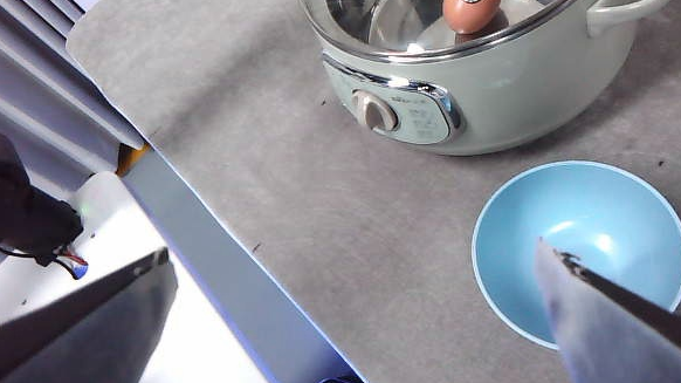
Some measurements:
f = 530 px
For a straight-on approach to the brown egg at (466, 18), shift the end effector 8 centimetres to the right and 3 centimetres up.
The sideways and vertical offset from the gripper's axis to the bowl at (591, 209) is 16 centimetres to the right and 9 centimetres down.
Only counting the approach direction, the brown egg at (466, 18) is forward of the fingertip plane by 31 centimetres.
